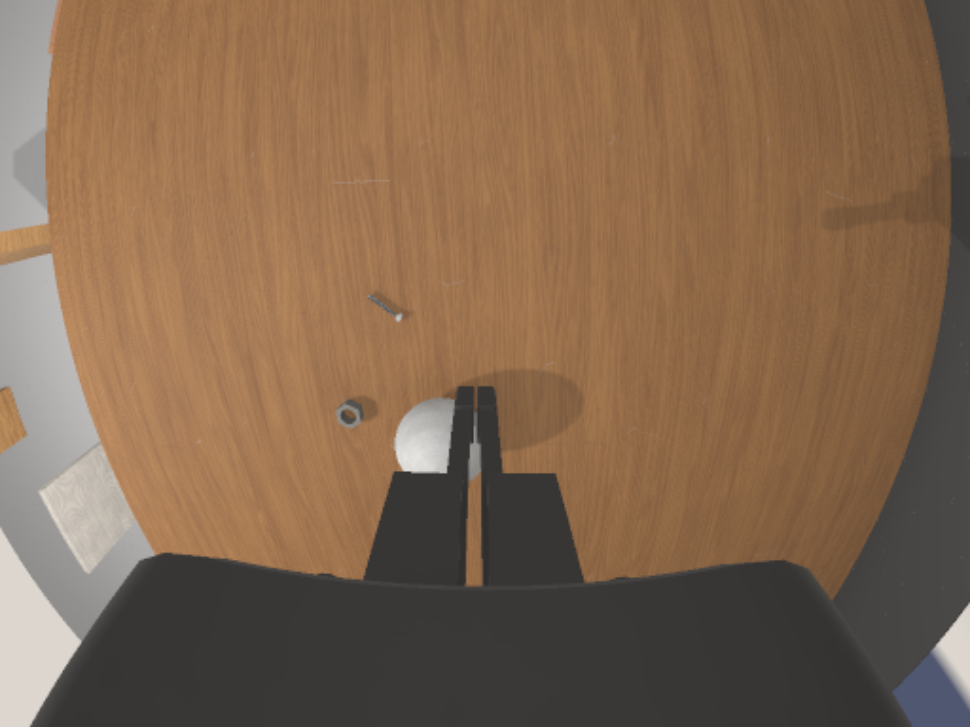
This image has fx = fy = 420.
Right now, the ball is 138 mm from the gripper tips.
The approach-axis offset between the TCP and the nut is 167 mm.
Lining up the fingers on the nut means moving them 104 mm to the left and 95 mm down.
